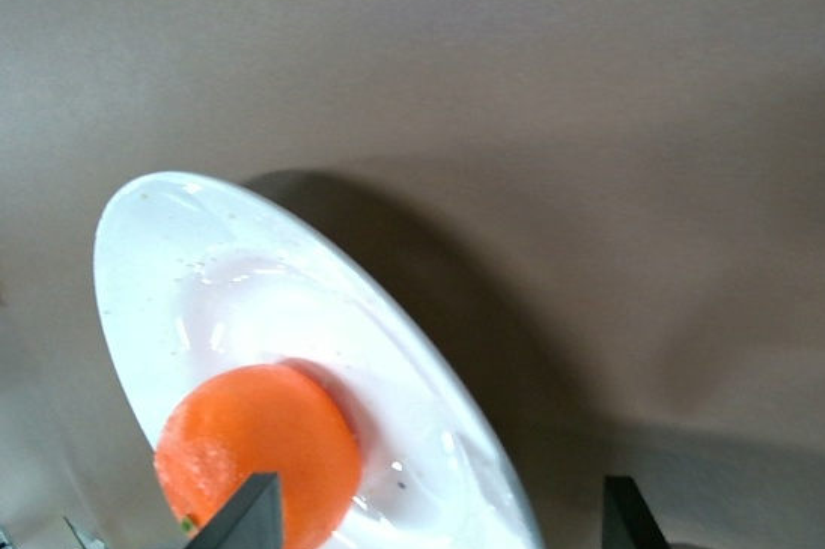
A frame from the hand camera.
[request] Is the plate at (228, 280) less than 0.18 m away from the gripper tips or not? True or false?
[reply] True.
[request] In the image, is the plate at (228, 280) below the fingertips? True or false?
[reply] False.
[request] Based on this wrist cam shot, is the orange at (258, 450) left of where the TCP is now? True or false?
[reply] True.
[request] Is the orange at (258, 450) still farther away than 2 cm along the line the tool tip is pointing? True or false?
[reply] True.
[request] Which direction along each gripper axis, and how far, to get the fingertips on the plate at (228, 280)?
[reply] 0.088 m left, then 0.052 m up, then 0.067 m forward.
